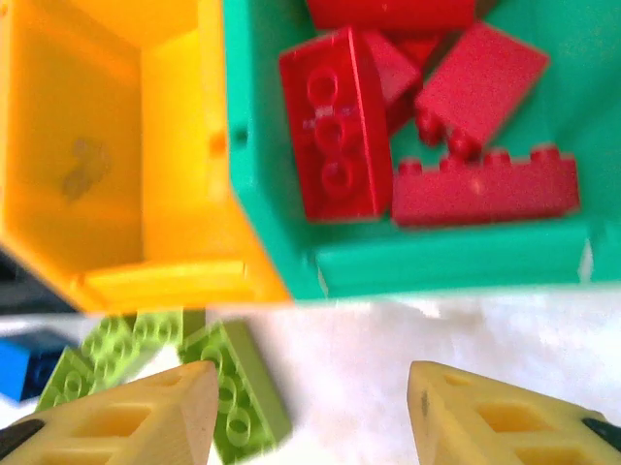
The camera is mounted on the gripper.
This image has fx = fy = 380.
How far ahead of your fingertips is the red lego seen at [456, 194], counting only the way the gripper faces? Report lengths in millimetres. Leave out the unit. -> 65
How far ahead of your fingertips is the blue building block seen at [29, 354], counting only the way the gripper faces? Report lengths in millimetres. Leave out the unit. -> 101
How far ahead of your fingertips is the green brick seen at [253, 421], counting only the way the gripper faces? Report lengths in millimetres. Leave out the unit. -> 54
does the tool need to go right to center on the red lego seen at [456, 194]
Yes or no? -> Yes.
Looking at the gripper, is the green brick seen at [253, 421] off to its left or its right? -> left
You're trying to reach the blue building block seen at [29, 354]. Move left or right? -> left
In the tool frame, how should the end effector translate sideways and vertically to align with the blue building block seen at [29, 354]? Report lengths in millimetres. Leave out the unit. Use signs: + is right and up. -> (-165, -86)
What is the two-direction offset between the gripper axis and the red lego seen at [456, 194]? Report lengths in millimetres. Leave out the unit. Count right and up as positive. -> (54, 25)
